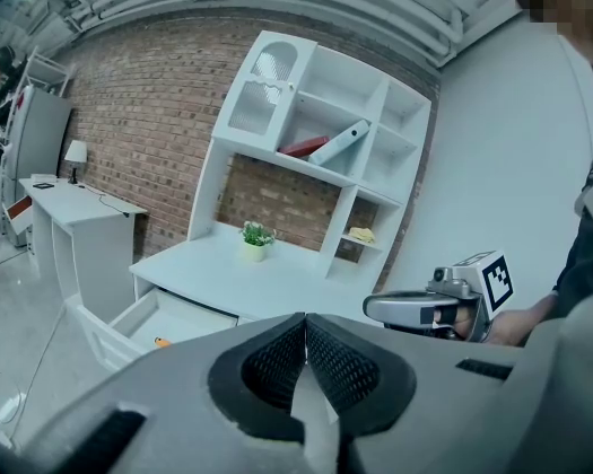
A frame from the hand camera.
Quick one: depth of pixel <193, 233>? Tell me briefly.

Somewhere near 31.4 inches.

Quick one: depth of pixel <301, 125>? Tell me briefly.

Somewhere near 34.6 inches.

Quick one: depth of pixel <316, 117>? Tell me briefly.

Somewhere near 32.5 inches.

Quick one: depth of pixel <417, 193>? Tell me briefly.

Somewhere near 42.3 inches.

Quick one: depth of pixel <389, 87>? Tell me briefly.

Somewhere near 26.5 inches.

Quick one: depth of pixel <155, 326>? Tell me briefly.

Somewhere near 18.5 inches.

